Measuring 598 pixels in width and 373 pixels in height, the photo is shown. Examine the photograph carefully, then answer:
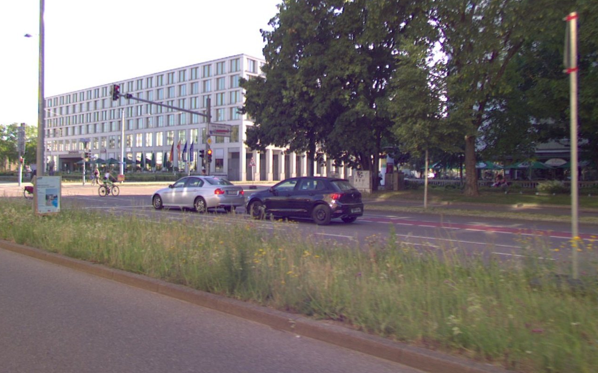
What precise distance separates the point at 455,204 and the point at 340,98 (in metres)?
7.95

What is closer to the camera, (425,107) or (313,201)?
(313,201)

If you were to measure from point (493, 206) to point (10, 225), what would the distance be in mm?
20959

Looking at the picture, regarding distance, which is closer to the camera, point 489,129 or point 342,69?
point 342,69

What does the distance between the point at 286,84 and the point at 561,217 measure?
14.7 metres

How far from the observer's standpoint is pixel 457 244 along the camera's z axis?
9937 mm

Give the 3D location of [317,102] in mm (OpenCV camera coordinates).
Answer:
(1015, -4579, 25942)

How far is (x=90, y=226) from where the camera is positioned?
9.38 m

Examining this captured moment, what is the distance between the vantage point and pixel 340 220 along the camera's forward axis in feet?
50.5

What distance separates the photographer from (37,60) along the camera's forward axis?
10475mm

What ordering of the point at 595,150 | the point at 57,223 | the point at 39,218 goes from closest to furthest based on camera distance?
the point at 57,223 < the point at 39,218 < the point at 595,150

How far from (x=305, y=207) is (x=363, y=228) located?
2187mm

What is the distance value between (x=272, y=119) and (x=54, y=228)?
2121 centimetres

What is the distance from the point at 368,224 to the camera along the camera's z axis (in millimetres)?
14025

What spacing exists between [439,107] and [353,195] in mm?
8650

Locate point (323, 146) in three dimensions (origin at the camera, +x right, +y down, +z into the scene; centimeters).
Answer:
(177, -282, 3367)

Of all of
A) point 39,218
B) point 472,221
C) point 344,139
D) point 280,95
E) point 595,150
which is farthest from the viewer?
point 595,150

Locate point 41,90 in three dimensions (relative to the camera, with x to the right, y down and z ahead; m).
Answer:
(-6.16, -2.22, 10.58)

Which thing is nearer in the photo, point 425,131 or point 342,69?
point 425,131

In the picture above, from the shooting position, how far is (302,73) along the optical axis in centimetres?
2551

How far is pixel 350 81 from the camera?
30665 mm

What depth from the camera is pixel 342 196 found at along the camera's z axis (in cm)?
1400

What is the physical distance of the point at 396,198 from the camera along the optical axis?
88.7ft
